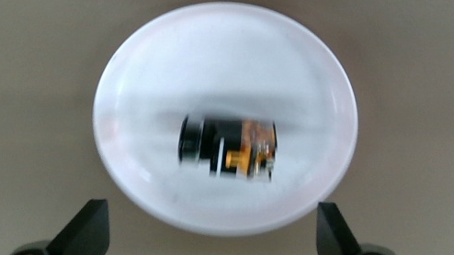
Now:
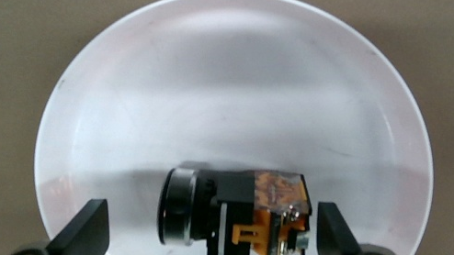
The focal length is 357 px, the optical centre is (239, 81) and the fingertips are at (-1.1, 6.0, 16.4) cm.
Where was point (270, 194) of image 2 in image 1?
[251, 135]
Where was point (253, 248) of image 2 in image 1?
[238, 169]
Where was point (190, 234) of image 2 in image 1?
[199, 157]
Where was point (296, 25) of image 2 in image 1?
[276, 27]
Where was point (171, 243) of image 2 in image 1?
[187, 163]
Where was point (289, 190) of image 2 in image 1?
[263, 133]
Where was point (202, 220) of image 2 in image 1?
[207, 149]
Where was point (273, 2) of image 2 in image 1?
[261, 13]
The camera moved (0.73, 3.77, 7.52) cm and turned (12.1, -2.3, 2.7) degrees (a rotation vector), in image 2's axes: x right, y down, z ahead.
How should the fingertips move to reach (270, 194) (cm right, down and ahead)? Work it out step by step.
Same point in image 1: (251, 135)
Lens distortion: small
With the camera's turn undone = (251, 135) rotated by (-12.1, 2.3, -2.7) degrees = (271, 215)
Shift in y = 215 - 194 = 21 px
Pixels from centre = 215 - 81 = 134 px
Depth = (focal length * move down - pixels from centre * move ahead) / shift = (357 * 3.77 - 134 * 7.52) / 21 = (1345.89 - 1007.68) / 21 = 338.21 / 21 = 16.1 cm
Right of the camera = (x - centre x) * depth / focal length = (270 - 239) * 16.1 / 357 = 1.4 cm
Down from the camera = (y - centre y) * depth / focal length = (194 - 81) * 16.1 / 357 = 5.1 cm
Offset = (right, down, depth) - fingertips = (1.4, 5.1, 16.1) - (-1.1, 6.0, 16.4) = (2.5, -0.9, -0.3) cm
Between the fingers? maybe
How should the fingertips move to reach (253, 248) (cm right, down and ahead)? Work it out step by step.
Same point in image 1: (238, 169)
Lens distortion: small
With the camera's turn undone = (238, 169) rotated by (-12.1, 2.3, -2.7) degrees = (259, 254)
Shift in x = 259 - 253 = 6 px, too small to triangulate
Depth ≈ 15.2 cm
Right of the camera = (x - centre x) * depth / focal length = (253 - 239) * 15.2 / 357 = 0.6 cm
Down from the camera = (y - centre y) * depth / focal length = (248 - 81) * 15.2 / 357 = 7.1 cm
Offset = (right, down, depth) - fingertips = (0.6, 7.1, 15.2) - (-1.1, 6.0, 16.4) = (1.7, 1.1, -1.2) cm
Between the fingers? maybe
